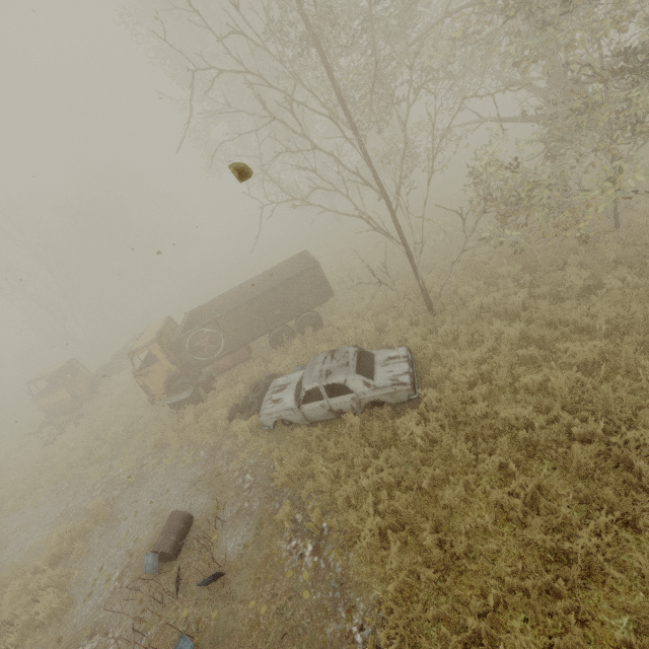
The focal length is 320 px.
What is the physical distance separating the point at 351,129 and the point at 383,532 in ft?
28.0

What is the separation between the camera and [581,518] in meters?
4.60

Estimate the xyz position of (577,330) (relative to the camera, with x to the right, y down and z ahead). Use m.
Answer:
(5.85, 0.13, 7.51)

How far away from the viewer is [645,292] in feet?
22.6

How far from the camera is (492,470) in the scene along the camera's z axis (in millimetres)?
5656

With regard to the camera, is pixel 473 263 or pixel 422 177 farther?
pixel 422 177

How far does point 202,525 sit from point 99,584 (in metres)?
2.65

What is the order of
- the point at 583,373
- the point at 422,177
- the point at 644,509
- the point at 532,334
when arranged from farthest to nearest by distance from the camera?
the point at 422,177 → the point at 532,334 → the point at 583,373 → the point at 644,509

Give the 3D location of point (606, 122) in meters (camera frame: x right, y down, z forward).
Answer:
(6.60, -4.73, 7.58)

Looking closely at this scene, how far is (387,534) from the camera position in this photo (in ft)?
17.9

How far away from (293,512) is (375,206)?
22.1 m

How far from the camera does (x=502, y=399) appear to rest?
6.52 meters

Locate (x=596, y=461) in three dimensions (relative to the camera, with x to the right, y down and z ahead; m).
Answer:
(4.17, 2.10, 4.97)

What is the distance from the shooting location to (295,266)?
14383mm

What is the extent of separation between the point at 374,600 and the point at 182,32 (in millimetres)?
24517

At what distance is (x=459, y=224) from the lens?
14852 millimetres

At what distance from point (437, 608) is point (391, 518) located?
1.33 metres

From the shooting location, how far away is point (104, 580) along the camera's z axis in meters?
7.50

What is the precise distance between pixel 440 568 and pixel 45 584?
963 cm

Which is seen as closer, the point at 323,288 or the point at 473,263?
the point at 473,263

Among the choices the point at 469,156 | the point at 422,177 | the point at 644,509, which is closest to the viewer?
the point at 644,509

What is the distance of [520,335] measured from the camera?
798 cm

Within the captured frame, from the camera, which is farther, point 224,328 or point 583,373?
point 224,328
